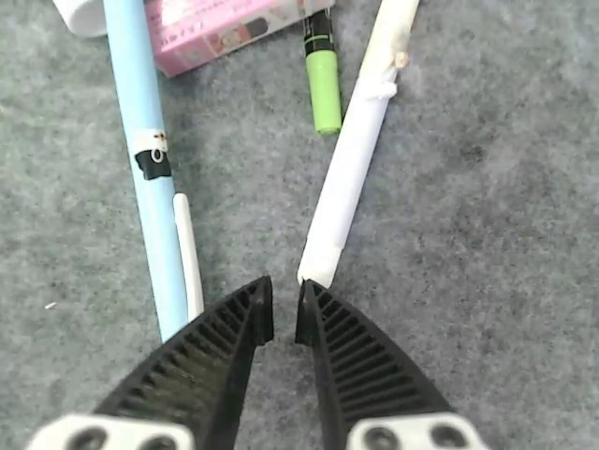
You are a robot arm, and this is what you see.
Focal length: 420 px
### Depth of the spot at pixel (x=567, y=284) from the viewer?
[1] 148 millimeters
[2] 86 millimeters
[1] 148 millimeters

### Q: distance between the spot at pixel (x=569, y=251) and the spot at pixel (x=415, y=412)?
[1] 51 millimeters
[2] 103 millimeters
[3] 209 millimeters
[2] 103 millimeters

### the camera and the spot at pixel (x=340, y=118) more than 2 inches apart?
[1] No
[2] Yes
[2] Yes

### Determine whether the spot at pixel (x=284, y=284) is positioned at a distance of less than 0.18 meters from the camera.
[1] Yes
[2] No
[1] Yes

